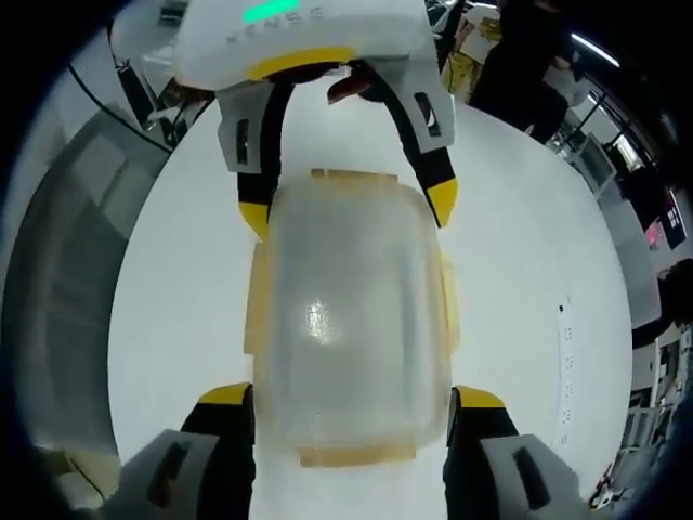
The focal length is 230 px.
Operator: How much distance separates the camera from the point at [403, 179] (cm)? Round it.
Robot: Somewhere near 25 cm.
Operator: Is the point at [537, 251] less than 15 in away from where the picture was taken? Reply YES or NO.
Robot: YES
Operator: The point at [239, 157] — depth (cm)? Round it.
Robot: About 10 cm.
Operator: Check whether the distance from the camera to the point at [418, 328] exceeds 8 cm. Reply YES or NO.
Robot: YES
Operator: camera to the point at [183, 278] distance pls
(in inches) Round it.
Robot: That's 7 in.
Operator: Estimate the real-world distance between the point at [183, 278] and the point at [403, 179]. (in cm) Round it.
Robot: That's roughly 27 cm.
